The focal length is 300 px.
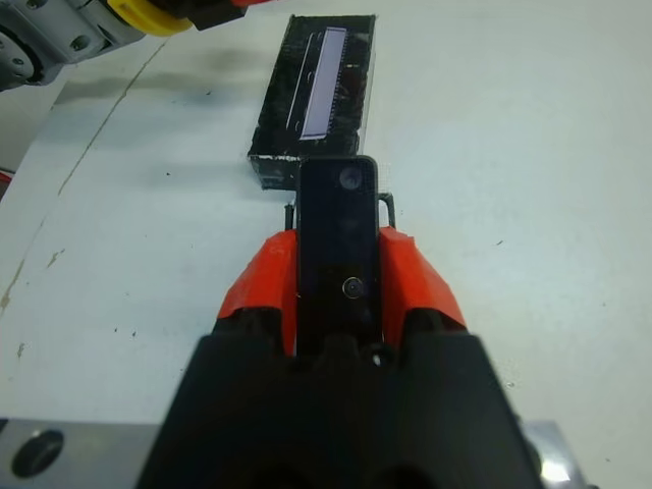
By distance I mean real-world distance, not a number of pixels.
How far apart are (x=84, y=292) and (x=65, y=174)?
8.5cm

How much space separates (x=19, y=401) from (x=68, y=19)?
0.185 metres

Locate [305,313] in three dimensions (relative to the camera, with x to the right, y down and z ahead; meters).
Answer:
(-0.011, 0.017, 0.105)

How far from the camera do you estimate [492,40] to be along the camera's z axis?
200mm

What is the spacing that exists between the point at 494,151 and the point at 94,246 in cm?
22.2

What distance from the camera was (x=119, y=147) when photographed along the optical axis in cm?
18.8

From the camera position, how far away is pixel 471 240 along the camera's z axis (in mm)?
147

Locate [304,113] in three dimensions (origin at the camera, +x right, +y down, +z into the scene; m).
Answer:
(-0.016, -0.076, 0.153)

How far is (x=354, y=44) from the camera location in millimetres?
171

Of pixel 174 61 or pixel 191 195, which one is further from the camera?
pixel 174 61

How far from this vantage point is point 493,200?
15.4cm

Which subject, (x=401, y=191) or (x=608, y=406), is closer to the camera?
(x=608, y=406)

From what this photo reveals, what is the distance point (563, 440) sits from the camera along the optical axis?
0.369 ft

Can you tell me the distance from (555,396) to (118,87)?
1.022 ft

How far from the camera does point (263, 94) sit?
0.197 meters

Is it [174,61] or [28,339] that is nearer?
[28,339]

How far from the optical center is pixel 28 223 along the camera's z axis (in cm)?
16.9

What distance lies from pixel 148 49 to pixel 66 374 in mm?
231

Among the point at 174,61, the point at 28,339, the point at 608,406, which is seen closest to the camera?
the point at 608,406

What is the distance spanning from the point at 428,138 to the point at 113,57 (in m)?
0.243

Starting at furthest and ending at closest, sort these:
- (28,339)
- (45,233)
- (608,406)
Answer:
(45,233)
(28,339)
(608,406)

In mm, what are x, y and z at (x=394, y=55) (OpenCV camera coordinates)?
(39, -139, 202)

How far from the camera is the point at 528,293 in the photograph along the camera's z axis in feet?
0.442
